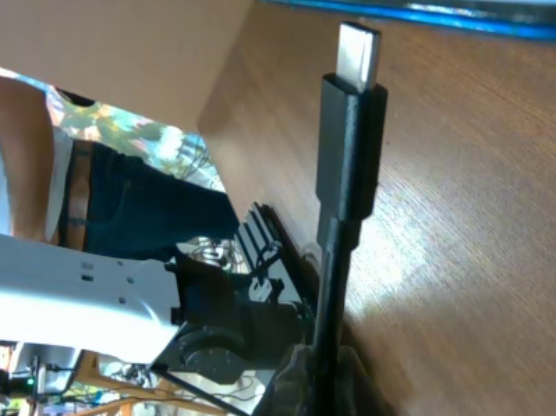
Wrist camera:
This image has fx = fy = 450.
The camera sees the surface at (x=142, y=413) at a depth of 3530 mm.
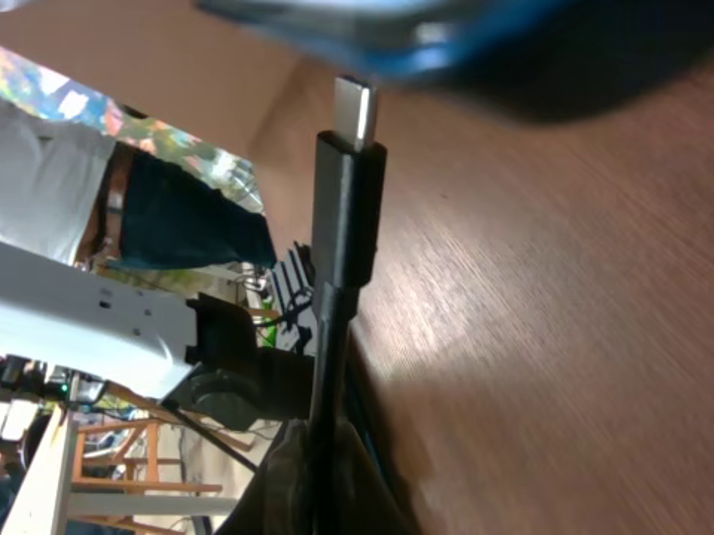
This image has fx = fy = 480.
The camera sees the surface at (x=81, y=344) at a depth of 294 mm.
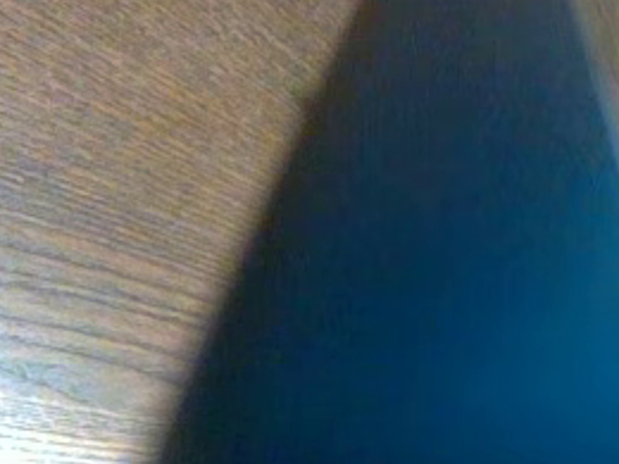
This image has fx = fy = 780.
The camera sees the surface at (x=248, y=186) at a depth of 228 mm.
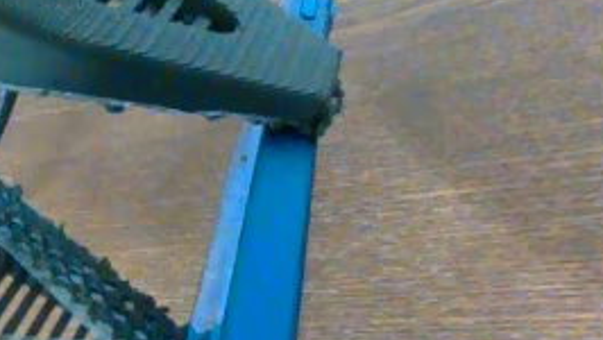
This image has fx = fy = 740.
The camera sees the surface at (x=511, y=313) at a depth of 200 mm.
